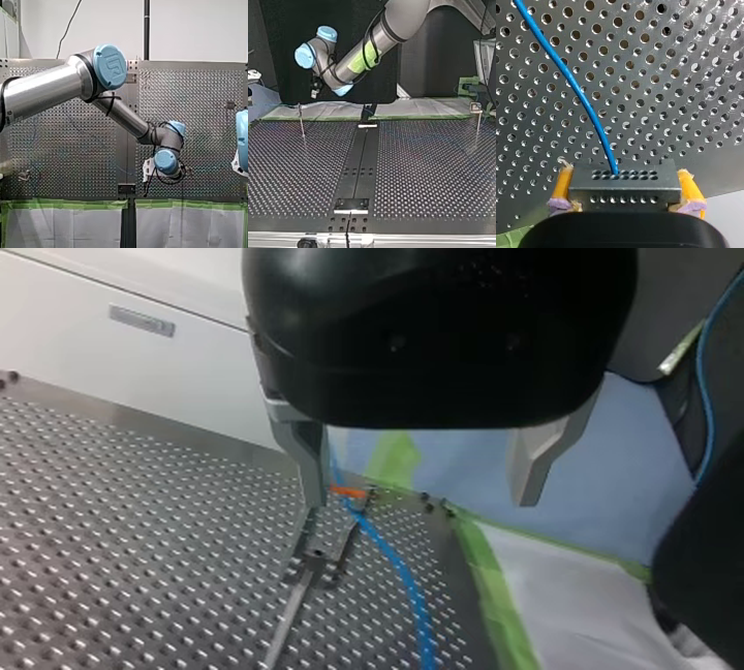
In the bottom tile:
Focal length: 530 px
If you stretched a string from the perforated table at pixel (132, 539) straight to the slim post at pixel (299, 586), how long would it be?
A) 21.6 centimeters
B) 42.0 centimeters
C) 11.1 centimeters
D) 5.7 centimeters
A)
From the camera, how far is the perforated table at pixel (132, 539)?
A) 78.0 centimeters
B) 23.4 centimeters
C) 12.8 centimeters
D) 42.7 centimeters
D)
Distance from the surface at (165, 565) to the surface at (15, 500)?
A) 20.1 centimeters
B) 8.1 centimeters
C) 31.6 centimeters
D) 12.8 centimeters
D)
When you look at this picture and think about how far things are from the camera, which would you say is nearer, the slim post at pixel (299, 586) or the surface at (15, 500)?
A) the slim post at pixel (299, 586)
B) the surface at (15, 500)
A)
The surface at (165, 565) vs the surface at (174, 351): is the first one farther from the camera?
A) Yes
B) No
B)
is the surface at (93, 569) nearer to camera compared to the surface at (370, 524)
A) No
B) Yes
B)
